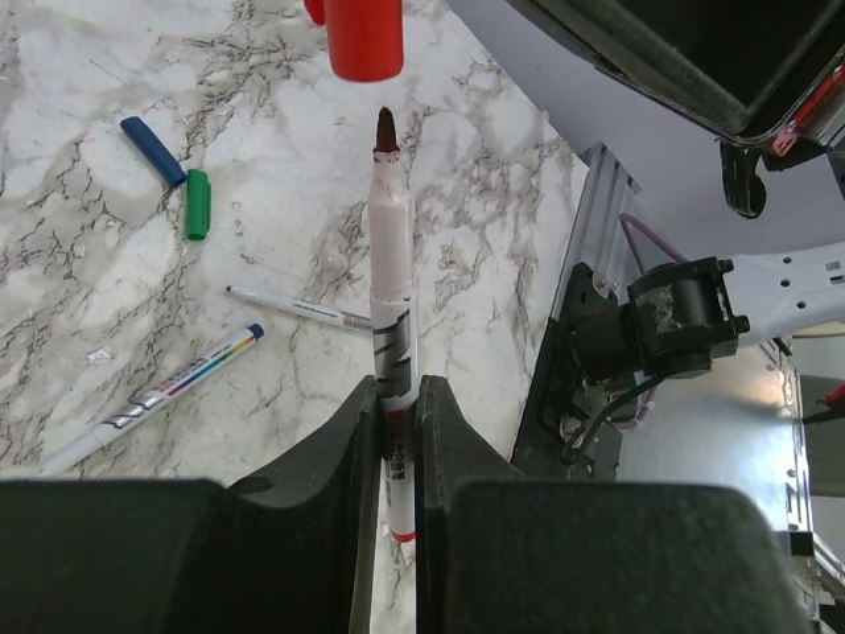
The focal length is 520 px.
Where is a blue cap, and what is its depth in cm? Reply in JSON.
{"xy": [153, 149], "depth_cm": 29.0}
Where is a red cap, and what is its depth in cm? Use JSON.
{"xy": [365, 37], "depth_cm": 7.1}
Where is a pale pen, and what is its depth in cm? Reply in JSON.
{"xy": [391, 264], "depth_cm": 9.8}
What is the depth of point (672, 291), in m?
0.40
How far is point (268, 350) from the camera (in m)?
0.31
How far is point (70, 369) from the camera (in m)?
0.24
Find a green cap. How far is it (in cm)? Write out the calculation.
Position in the image: (197, 204)
Opposite edges: (198, 169), (198, 241)
Apparent size = 241 − 169 = 72 px
Real size ≈ 4.4 cm
Distance from the camera = focal length × real size / apparent size = 520 × 4.4 / 72 = 31.8 cm
